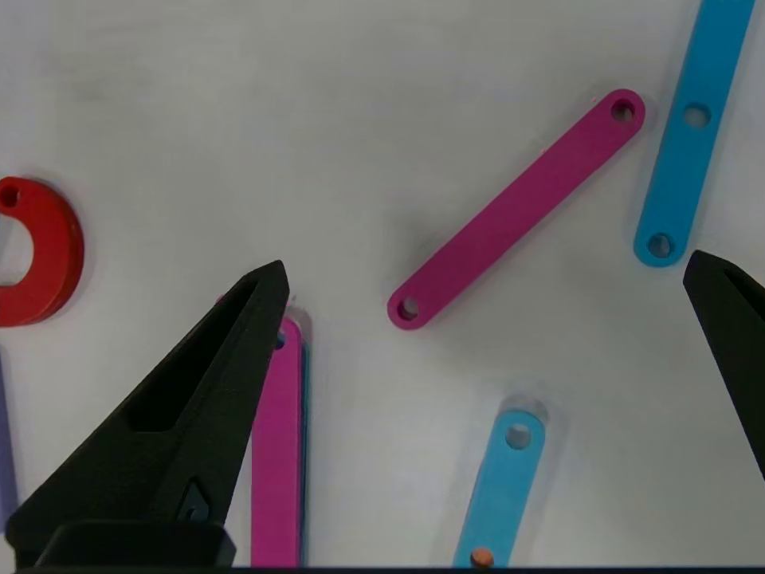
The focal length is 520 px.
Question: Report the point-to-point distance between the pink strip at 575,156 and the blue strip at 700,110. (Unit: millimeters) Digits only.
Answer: 50

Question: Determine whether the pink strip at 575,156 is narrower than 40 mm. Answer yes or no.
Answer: yes

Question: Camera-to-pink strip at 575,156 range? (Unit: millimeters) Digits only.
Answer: 200

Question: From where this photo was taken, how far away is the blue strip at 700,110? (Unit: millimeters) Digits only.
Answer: 197

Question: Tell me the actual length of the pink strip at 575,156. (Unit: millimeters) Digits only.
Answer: 128

